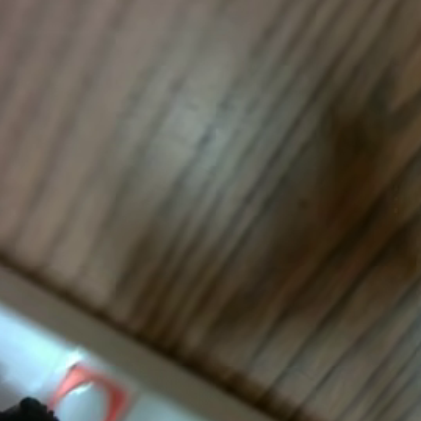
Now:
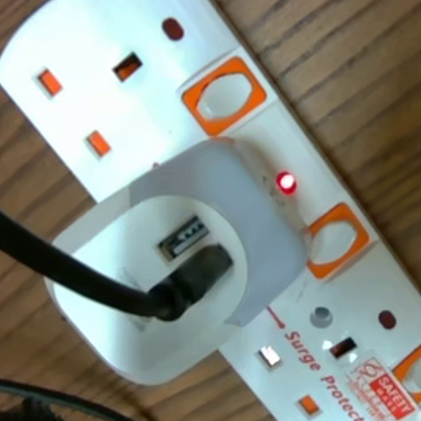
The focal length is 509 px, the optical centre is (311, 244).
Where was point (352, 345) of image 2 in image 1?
out of view
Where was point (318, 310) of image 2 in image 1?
out of view
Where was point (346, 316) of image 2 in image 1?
out of view
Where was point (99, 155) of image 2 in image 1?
out of view
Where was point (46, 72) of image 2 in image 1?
out of view
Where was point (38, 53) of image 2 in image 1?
out of view
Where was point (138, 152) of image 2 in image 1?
out of view
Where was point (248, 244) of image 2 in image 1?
out of view
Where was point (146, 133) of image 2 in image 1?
out of view
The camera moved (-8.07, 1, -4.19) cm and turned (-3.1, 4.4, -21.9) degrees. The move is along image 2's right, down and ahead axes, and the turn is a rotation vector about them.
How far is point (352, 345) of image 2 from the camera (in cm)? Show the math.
Same point in image 1: out of view, so can't triangulate
Estimated depth ≈ 16.5 cm
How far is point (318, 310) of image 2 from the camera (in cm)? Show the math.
Same point in image 1: out of view, so can't triangulate
Estimated depth ≈ 16.2 cm
